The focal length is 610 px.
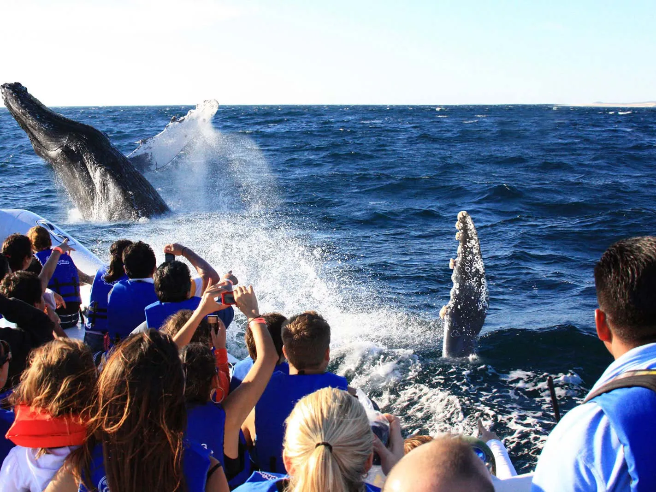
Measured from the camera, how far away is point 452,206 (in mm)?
17575

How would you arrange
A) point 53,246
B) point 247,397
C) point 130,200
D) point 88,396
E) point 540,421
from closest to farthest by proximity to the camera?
1. point 88,396
2. point 247,397
3. point 540,421
4. point 53,246
5. point 130,200

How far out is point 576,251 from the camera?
1261 centimetres

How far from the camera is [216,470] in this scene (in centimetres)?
241

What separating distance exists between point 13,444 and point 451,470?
1.91 meters

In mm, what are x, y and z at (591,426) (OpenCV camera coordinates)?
(814, 556, 1888)

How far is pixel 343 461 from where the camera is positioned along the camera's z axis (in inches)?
77.5

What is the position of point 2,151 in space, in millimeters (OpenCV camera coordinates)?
(-17235, -4999, 31954)

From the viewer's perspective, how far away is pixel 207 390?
2814mm

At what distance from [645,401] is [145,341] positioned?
172cm

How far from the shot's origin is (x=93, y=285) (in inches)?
203

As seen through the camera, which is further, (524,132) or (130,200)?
(524,132)

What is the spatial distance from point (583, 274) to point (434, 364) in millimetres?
5322

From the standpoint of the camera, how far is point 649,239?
2.22m

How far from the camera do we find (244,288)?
3432 mm

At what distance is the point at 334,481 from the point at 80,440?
104 centimetres

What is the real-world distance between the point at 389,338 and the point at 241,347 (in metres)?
1.93

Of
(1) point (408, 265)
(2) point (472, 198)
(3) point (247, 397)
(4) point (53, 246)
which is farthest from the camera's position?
(2) point (472, 198)

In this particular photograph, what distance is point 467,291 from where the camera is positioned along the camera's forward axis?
710 cm

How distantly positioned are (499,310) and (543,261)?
10.3 ft

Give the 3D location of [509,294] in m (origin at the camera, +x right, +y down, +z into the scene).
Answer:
(3.01, 0.81, 10.13)

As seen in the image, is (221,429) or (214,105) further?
(214,105)

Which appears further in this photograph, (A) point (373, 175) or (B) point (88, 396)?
(A) point (373, 175)
